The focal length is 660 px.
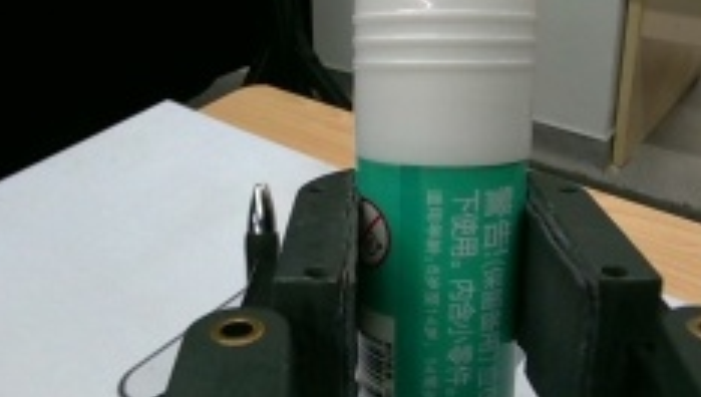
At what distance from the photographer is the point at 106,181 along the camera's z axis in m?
0.495

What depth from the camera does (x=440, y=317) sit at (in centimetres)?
9.2

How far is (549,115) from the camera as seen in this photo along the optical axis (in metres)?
1.538

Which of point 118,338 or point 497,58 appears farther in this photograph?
point 118,338

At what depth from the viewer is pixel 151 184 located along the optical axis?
1.592 ft

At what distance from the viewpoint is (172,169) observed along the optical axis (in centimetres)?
49.8

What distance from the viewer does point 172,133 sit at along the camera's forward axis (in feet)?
1.795

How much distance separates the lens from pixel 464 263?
3.57 inches

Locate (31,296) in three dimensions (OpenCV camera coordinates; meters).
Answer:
(-0.189, 0.058, 0.397)

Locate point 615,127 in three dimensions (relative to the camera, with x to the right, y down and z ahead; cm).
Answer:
(60.5, -16.2, 146.3)

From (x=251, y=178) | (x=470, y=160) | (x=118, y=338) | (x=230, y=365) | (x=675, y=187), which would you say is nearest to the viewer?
(x=230, y=365)

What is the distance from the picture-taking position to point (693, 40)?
1.273 m

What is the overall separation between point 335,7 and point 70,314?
1486mm

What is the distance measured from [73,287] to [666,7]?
126.0cm

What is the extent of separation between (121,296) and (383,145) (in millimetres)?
333

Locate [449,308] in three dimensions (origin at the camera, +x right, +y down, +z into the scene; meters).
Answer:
(0.014, 0.015, 0.092)

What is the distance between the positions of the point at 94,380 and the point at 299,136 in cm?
27.7

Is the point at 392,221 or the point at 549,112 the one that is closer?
the point at 392,221

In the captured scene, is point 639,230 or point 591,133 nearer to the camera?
point 639,230

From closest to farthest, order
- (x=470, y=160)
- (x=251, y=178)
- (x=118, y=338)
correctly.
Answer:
(x=470, y=160), (x=118, y=338), (x=251, y=178)

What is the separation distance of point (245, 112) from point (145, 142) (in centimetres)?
10.1

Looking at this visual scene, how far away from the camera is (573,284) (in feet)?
0.250
